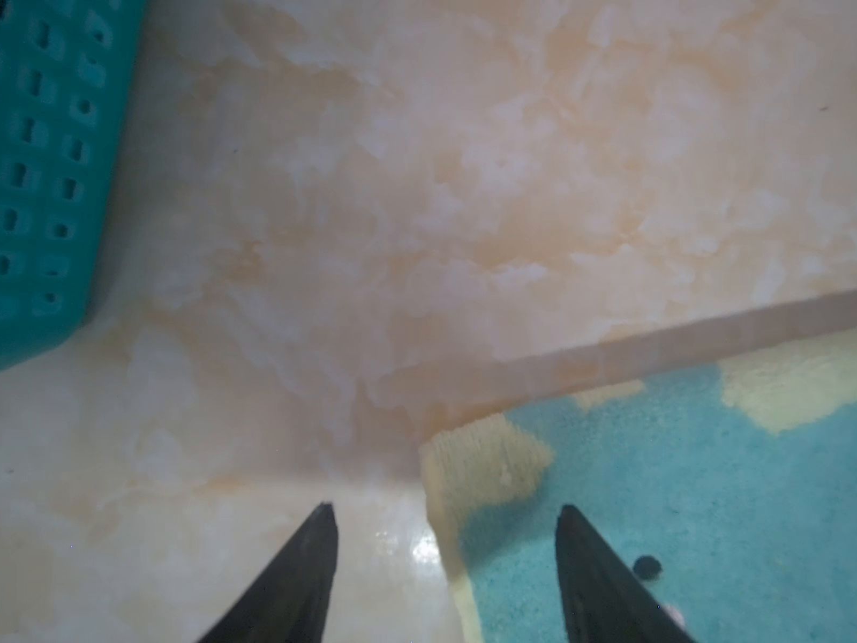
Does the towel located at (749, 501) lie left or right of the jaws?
Right

